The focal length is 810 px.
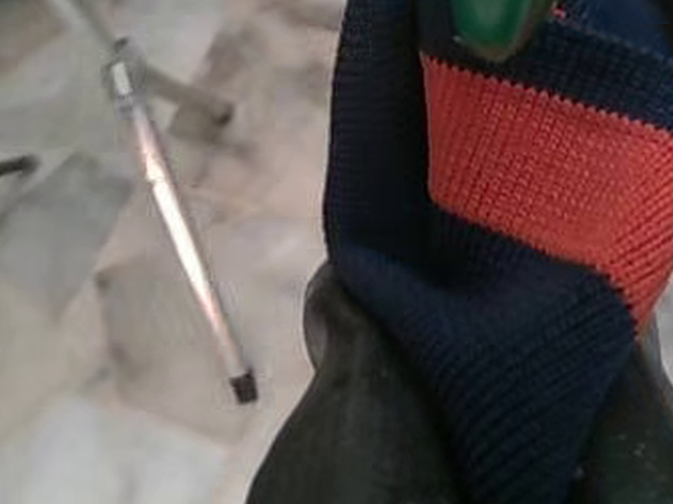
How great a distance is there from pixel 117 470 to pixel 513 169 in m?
0.89

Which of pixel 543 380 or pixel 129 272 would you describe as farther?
pixel 129 272

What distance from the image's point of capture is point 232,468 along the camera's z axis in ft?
2.82

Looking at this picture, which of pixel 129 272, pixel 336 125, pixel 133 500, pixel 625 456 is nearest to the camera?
pixel 625 456

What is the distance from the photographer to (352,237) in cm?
8.6

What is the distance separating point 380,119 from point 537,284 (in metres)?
0.02

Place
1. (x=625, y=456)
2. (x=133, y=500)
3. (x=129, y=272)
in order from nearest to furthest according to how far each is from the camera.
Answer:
(x=625, y=456) < (x=133, y=500) < (x=129, y=272)

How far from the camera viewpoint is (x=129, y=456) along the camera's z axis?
2.934ft

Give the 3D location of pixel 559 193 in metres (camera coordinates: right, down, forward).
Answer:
(0.019, -0.005, 0.066)

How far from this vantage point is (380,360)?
0.07 m

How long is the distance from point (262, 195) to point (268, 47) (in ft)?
0.94

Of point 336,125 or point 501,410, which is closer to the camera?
point 501,410

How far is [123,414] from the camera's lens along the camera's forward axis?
923 mm

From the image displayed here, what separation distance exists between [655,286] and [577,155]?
0.044 feet

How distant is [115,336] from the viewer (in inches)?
38.71

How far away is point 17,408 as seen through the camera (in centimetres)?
96.2

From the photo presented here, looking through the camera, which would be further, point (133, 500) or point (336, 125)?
point (133, 500)

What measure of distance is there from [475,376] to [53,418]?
3.149 feet

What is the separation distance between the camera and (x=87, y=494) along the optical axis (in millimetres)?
886

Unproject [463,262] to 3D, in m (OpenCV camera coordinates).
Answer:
(0.012, 0.001, 0.073)

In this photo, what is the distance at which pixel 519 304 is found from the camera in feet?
0.21

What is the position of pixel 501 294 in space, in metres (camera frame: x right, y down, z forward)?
(0.014, 0.004, 0.066)
